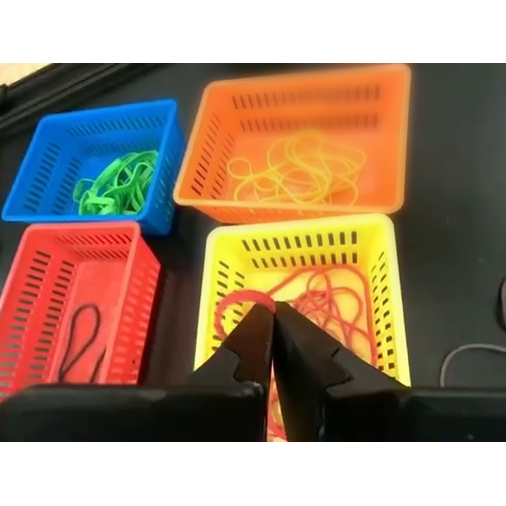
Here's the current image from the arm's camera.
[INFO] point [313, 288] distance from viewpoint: 24.6 cm.
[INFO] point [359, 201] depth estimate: 25.9 cm.
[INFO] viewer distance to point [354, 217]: 20.3 cm.
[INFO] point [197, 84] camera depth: 36.4 cm.
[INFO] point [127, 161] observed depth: 31.9 cm.
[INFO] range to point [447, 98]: 27.7 cm.
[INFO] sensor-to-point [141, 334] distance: 25.9 cm.
